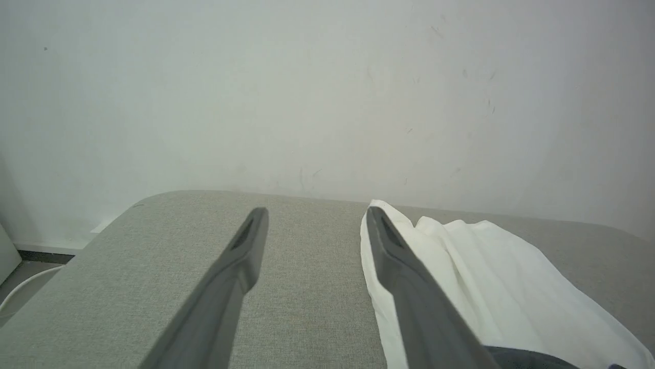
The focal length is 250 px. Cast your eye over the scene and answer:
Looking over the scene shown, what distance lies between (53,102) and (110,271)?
0.487 meters

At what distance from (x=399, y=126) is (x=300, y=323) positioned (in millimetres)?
458

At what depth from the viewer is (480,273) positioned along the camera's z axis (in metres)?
0.322

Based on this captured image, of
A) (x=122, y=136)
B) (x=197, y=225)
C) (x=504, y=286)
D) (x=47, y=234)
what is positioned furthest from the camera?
(x=47, y=234)

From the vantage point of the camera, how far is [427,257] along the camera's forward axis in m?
0.318

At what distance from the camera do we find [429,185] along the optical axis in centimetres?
64.3

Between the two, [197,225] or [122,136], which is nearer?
[197,225]

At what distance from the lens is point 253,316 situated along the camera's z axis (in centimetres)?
24.3

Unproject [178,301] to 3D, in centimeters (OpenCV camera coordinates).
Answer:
(-14.6, 12.3, 25.2)

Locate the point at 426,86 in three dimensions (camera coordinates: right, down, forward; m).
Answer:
(0.215, -0.195, 0.530)

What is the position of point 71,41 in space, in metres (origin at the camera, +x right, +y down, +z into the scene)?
(-0.490, -0.268, 0.465)

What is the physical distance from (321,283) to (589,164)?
31.41 inches

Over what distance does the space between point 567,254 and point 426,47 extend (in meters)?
0.442

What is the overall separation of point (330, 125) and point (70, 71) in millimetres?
541

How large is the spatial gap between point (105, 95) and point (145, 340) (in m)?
0.529

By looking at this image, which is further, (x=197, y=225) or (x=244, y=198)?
(x=244, y=198)

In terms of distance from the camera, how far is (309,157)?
596mm

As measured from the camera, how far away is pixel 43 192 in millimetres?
613

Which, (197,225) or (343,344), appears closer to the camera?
(343,344)

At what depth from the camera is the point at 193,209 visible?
41.2 centimetres

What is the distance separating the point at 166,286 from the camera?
0.268 m

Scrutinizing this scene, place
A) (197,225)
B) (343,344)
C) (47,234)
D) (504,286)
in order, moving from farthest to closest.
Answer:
1. (47,234)
2. (197,225)
3. (504,286)
4. (343,344)

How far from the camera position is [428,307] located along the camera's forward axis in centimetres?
6.1
